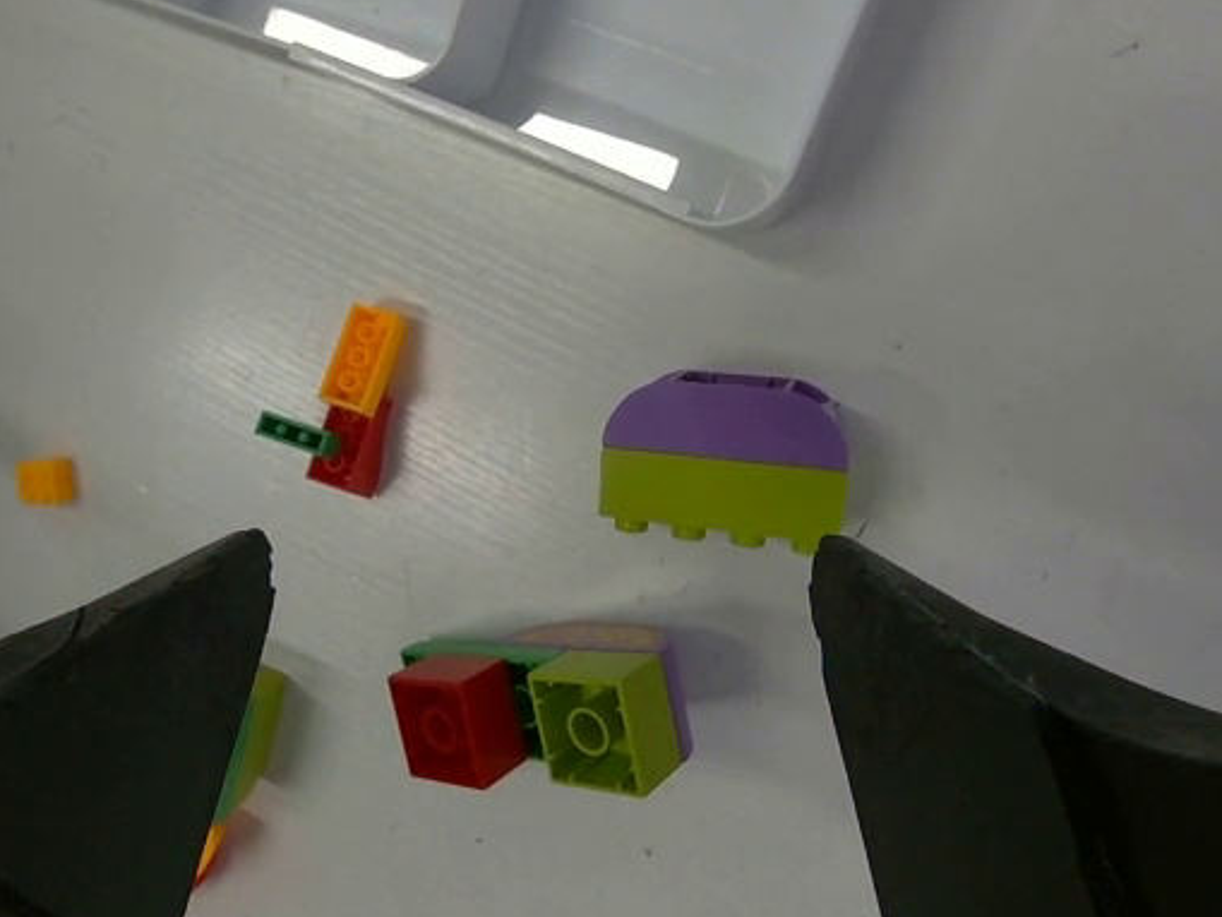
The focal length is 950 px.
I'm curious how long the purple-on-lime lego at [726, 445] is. 0.063 m
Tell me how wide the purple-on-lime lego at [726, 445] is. 0.041 m
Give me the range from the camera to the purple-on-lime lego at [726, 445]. 0.243 m
